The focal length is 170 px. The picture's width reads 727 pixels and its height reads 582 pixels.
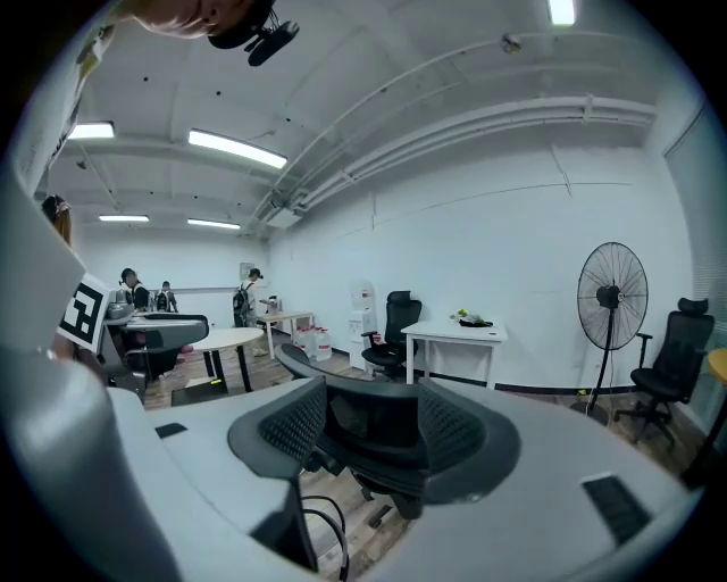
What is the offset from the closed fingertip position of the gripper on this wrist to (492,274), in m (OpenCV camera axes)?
(1.388, -0.245, 1.515)

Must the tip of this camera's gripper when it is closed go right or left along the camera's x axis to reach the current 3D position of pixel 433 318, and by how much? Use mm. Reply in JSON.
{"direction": "right", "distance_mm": 860}

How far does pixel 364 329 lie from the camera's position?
8.039 feet

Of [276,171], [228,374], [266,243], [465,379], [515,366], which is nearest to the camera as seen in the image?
[515,366]

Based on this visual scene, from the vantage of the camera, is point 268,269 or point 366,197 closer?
point 366,197

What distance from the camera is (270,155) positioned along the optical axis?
171.2 centimetres

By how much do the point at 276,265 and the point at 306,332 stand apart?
9.946 feet

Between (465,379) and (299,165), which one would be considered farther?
(299,165)

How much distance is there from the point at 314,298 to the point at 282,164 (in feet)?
8.554

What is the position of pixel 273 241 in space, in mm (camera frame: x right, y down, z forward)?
(-3119, -1720, 5329)

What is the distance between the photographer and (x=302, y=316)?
3462 millimetres

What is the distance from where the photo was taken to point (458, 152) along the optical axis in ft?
5.785

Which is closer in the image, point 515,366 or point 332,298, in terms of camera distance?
point 515,366

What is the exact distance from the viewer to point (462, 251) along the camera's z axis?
182.5 cm

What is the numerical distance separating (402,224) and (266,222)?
3.449 m

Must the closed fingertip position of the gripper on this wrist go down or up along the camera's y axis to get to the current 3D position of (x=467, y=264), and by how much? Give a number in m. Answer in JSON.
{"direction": "up", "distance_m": 0.373}

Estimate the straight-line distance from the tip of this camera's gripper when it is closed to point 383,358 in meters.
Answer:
1.870

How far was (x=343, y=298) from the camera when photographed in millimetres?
3092

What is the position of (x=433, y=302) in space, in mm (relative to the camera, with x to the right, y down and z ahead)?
(851, 134, 2065)

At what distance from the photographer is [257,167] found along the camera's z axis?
8.338 ft

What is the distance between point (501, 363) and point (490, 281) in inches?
36.36

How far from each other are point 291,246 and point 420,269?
12.127ft

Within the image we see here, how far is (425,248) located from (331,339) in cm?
242.9

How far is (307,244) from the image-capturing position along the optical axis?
3.895 metres

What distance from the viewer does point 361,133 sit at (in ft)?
6.327

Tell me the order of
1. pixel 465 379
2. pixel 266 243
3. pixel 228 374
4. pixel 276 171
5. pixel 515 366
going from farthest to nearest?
pixel 266 243
pixel 276 171
pixel 228 374
pixel 465 379
pixel 515 366

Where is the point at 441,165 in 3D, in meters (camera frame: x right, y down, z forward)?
(1.038, -1.730, 1.928)
